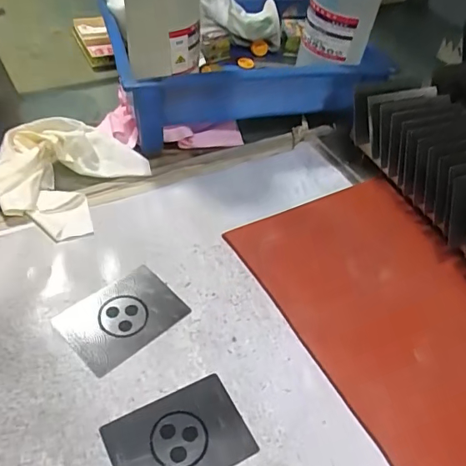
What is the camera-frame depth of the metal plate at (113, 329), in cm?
37.5
